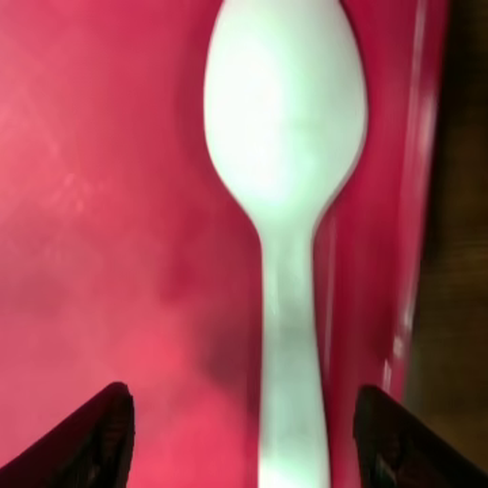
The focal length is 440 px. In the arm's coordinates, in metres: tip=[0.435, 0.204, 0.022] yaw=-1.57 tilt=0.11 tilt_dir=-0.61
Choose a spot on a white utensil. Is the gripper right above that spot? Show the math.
White utensil: pixel (283, 79)
Spot straight below the gripper: (235, 335)
Offset right in the image ~ 0.010 m
Offset up in the image ~ 0.067 m
Image right, in the arm's axes = (cos(yaw), sin(yaw)) = (cos(-1.57), sin(-1.57)) = (0.001, -1.000)
Image up, in the arm's axes = (-sin(yaw), cos(yaw)) = (1.000, 0.001)
Move = offset right * image right + offset up * image up = 0.010 * (0.001, -1.000) + 0.067 * (1.000, 0.001) = (0.067, -0.010) m
Goal = tip + move = (0.435, 0.204) + (0.067, -0.010) = (0.502, 0.194) m
Length of the move = sqrt(0.067**2 + (-0.010)**2) = 0.068 m
Lined up (within 0.02 m)? 0.068 >= 0.02, so no
